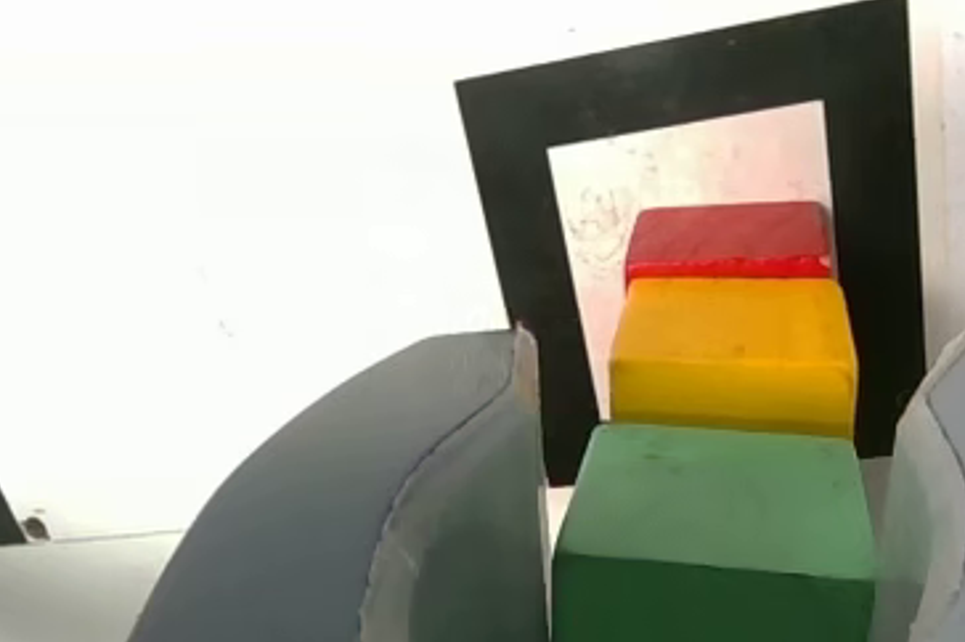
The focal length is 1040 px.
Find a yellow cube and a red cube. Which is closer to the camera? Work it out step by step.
Yellow cube: pixel (733, 359), depth: about 17.0 cm
Red cube: pixel (727, 245), depth: about 20.9 cm
Depths: 17.0 < 20.9
Answer: yellow cube
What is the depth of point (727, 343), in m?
0.176
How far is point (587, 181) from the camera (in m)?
0.239
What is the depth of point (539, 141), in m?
0.237
